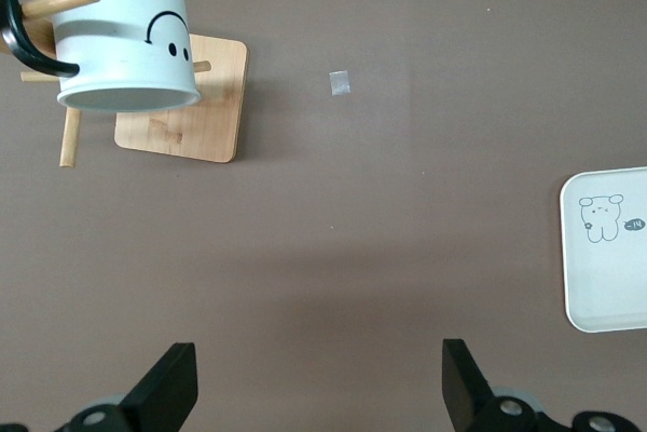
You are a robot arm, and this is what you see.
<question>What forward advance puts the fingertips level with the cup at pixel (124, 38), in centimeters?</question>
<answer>11.9 centimeters</answer>
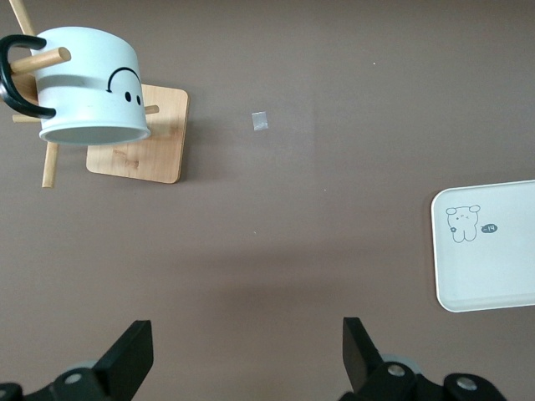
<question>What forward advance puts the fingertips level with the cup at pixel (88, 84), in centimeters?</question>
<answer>12.0 centimeters</answer>
